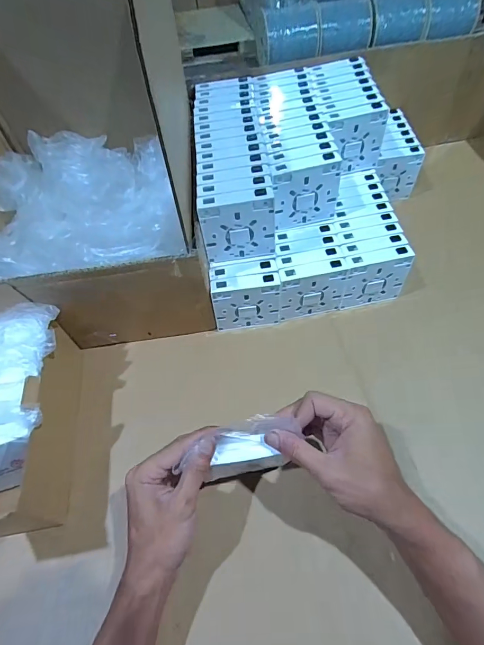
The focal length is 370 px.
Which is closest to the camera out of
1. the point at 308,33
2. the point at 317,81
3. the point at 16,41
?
the point at 16,41

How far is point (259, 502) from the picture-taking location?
39.3 centimetres

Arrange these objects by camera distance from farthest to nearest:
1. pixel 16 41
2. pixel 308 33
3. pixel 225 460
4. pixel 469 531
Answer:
pixel 308 33
pixel 16 41
pixel 469 531
pixel 225 460

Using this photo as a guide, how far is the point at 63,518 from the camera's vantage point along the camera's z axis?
39.5 cm

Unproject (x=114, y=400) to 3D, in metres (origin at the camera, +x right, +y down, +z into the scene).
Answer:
(-0.160, 0.098, 0.466)

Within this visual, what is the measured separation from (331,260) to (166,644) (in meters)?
0.42

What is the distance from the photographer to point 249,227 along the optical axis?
0.43m

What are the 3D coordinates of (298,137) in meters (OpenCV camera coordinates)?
(0.070, -0.229, 0.457)

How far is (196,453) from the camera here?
320 millimetres

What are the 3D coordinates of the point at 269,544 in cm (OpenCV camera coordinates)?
(2.7, 22.1, 36.9)

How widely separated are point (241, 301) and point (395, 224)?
0.23 m

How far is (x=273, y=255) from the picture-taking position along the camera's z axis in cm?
47.2

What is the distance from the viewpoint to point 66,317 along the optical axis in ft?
1.47

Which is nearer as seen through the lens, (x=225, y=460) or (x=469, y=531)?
(x=225, y=460)

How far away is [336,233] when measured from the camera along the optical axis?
48.9 cm

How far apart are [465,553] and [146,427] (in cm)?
33.4

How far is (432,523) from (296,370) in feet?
0.74

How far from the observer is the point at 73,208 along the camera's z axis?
0.54m

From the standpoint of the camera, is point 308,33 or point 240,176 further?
point 308,33

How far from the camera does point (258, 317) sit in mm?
504

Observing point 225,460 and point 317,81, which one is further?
point 317,81

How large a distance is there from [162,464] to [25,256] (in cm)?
29.3

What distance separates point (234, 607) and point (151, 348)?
30.5 cm
